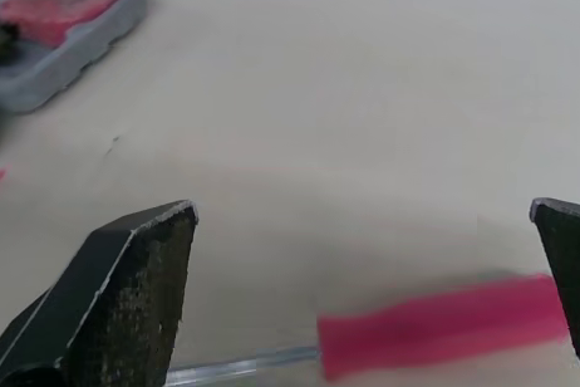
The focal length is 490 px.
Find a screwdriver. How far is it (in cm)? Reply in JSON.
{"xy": [442, 326], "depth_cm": 14.0}
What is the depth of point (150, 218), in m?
0.082
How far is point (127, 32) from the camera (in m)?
0.270
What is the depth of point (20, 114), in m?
0.223
